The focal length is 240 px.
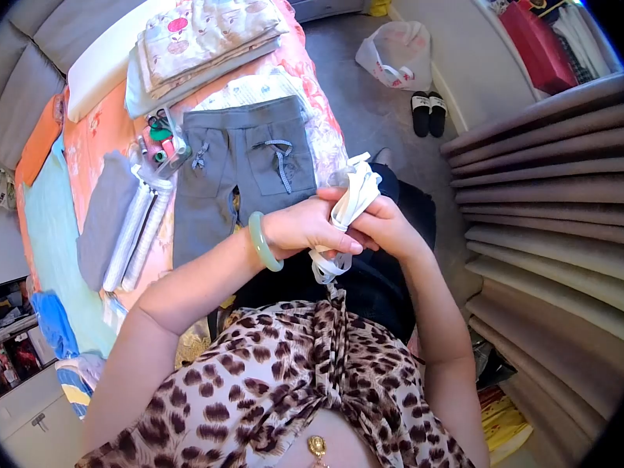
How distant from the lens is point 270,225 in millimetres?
259

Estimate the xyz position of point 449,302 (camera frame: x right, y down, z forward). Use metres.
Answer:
(0.194, 0.096, 0.288)

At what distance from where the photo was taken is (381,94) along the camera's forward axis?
38.11 inches

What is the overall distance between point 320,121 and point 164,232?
457mm

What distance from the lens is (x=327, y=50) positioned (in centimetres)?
92.4

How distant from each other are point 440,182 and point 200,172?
3.393ft

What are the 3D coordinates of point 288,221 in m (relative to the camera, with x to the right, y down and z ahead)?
(-0.025, -0.014, 0.263)

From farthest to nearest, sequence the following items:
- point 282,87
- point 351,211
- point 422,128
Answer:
point 422,128, point 282,87, point 351,211

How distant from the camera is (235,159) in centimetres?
45.8

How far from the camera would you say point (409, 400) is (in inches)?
7.88

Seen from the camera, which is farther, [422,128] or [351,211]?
[422,128]

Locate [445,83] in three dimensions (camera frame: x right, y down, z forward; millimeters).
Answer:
(694, -761, 904)

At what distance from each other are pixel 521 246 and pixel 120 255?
4.201 ft

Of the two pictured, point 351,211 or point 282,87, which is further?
point 282,87

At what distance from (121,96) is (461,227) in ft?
4.764

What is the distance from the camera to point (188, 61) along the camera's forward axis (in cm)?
36.8

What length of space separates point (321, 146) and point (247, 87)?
214mm

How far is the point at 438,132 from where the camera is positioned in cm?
99.5

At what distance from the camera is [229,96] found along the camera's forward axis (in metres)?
0.446

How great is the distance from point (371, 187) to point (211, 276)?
0.216m

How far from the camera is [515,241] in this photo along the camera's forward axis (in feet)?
2.230

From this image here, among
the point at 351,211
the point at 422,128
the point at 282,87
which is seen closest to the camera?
the point at 351,211
